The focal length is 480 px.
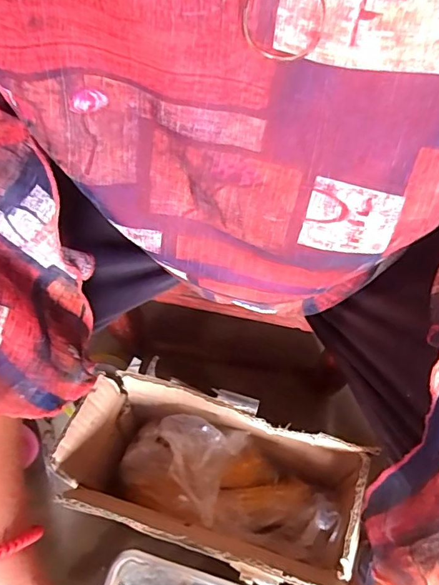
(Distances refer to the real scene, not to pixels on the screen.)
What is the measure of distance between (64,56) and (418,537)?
0.29m

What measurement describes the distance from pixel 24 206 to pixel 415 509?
0.27m

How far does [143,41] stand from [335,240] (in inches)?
5.23

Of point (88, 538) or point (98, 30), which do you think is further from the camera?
point (88, 538)

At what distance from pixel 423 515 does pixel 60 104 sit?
0.28m

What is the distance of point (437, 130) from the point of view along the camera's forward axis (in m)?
0.21

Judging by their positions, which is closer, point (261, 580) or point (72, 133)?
point (72, 133)

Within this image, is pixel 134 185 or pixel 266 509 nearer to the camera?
pixel 134 185

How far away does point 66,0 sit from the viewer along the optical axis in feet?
0.66

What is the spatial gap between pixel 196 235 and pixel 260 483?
1.497 feet

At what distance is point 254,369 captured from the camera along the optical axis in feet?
2.47

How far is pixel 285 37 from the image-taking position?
22.2 cm

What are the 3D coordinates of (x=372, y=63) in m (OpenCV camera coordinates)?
(0.066, -0.098, 0.205)

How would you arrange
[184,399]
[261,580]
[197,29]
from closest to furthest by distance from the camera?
[197,29] → [261,580] → [184,399]

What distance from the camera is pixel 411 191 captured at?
0.22m

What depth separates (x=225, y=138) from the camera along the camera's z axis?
24.7 centimetres

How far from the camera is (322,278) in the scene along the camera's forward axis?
0.29m

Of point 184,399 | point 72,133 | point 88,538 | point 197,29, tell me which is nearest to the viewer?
point 197,29

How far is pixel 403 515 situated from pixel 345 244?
5.83 inches

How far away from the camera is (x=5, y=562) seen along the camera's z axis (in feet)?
0.80

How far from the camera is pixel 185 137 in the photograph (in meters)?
0.24

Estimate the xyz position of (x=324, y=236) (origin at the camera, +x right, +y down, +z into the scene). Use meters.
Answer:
(0.056, -0.030, 0.254)

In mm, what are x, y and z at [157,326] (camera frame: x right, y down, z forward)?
(-95, 53, 735)
